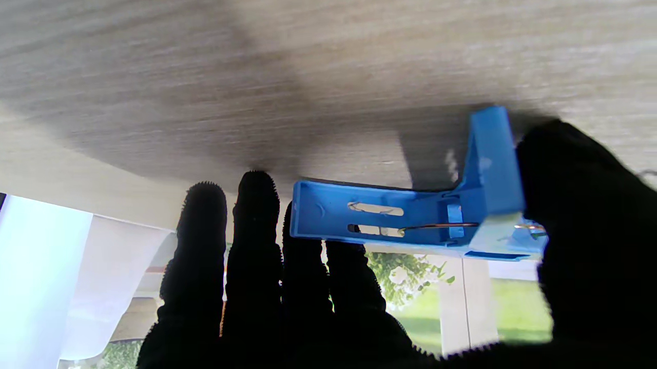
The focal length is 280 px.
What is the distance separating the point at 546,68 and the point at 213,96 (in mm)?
81

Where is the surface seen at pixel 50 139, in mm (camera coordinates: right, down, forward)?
(-117, -21, 121)

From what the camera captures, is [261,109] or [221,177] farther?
[221,177]

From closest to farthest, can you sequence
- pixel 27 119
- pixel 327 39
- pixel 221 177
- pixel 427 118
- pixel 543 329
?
1. pixel 327 39
2. pixel 427 118
3. pixel 27 119
4. pixel 221 177
5. pixel 543 329

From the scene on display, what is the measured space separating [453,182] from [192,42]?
0.117 m

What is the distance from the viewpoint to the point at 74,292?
478 mm

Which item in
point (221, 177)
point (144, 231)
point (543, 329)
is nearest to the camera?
point (221, 177)

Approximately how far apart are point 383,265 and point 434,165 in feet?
1.563

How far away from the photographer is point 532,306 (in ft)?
1.544

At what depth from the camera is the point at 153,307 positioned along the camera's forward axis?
56.1 cm

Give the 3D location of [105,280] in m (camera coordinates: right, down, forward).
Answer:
(-0.388, 0.172, 0.510)

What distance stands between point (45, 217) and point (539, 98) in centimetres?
64.3

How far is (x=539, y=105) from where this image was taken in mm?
69

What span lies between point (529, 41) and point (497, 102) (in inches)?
0.80

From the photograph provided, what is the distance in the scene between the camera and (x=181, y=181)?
0.558 feet

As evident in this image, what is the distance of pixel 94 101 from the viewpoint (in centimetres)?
8.8

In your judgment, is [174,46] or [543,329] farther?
[543,329]

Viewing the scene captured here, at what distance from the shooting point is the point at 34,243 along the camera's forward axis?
448 millimetres

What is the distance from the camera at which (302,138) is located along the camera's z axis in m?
0.100

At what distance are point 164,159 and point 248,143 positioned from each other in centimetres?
5.3

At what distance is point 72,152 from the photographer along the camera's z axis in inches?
5.37

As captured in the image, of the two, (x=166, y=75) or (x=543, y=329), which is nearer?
(x=166, y=75)

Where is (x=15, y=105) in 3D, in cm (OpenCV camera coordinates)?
(-10.4, -2.8, 9.4)
